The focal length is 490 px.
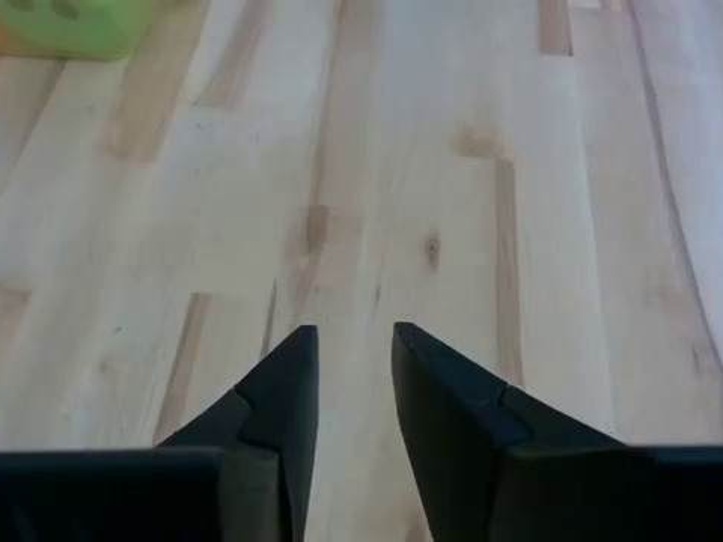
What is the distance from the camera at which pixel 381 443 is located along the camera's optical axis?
0.23 m

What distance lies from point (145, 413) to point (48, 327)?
7.3 cm

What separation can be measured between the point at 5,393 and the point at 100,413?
0.05 meters

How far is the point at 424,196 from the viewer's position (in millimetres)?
294

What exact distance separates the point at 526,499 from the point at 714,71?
40.6 centimetres

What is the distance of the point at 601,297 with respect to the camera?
274 millimetres

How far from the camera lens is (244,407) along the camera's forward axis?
0.219 ft

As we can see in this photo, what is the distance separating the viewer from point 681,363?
26.2 centimetres

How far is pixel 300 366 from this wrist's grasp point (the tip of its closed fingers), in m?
0.03

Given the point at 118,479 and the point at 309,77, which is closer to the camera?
the point at 118,479

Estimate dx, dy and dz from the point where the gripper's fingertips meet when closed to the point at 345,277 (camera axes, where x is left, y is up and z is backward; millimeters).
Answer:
(10, 15, -159)

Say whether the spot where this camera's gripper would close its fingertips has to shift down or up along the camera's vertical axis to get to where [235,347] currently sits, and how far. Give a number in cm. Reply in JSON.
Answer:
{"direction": "down", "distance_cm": 2.1}

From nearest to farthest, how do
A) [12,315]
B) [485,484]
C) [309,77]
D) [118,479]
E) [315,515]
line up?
[118,479] < [485,484] < [315,515] < [12,315] < [309,77]

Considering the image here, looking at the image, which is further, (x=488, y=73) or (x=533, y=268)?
(x=488, y=73)

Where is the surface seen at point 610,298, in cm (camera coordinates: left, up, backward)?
(-13.3, -1.5, -27.5)

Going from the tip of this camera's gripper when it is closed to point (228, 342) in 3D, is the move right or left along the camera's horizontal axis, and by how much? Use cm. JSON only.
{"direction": "left", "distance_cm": 7.0}

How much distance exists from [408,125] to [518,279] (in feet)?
0.39

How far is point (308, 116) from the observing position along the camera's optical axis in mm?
314

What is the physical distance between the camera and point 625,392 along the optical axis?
25.3 centimetres

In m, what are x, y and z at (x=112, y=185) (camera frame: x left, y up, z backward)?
(0.151, 0.052, -0.282)

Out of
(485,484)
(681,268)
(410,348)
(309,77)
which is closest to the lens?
(485,484)

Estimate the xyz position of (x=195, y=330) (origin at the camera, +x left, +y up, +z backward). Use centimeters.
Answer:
(8.7, -3.1, -24.9)

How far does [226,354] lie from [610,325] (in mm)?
200

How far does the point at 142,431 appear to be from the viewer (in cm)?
22.6

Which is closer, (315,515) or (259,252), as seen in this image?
(315,515)

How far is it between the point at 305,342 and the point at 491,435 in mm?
42

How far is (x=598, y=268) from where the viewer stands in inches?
11.09
